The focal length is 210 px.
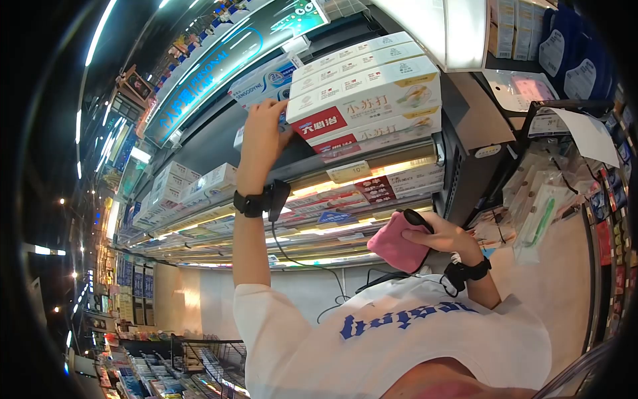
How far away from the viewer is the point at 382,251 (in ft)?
1.193

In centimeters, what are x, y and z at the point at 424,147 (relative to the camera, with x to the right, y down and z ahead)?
(15.6, -8.0, 27.0)

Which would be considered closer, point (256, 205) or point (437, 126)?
point (437, 126)

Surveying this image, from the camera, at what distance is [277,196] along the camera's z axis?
335mm

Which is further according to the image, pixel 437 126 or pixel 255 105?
pixel 255 105

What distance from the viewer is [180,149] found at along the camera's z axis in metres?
0.782

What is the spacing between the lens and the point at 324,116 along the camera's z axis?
0.235 metres

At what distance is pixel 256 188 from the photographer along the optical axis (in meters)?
0.292

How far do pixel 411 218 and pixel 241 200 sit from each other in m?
0.272

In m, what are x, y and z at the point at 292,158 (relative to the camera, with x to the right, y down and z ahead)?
(-0.049, -0.075, 0.368)

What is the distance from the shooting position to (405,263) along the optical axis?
0.352 metres

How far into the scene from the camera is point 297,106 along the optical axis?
9.35 inches

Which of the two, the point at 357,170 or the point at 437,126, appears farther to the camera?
the point at 357,170

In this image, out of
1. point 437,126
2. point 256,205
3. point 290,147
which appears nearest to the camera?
point 437,126

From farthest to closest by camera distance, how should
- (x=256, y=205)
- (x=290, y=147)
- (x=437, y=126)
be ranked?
(x=290, y=147), (x=256, y=205), (x=437, y=126)

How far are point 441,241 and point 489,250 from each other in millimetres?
530

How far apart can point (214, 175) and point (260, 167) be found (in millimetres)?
168

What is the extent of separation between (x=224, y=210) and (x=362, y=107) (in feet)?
1.295

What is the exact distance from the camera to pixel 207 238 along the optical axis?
827 millimetres

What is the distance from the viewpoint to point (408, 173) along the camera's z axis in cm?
37.6

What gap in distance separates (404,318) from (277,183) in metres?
0.306

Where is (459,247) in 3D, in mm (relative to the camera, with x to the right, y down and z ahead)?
(246, 83, 291)

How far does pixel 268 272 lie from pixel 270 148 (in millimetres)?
222
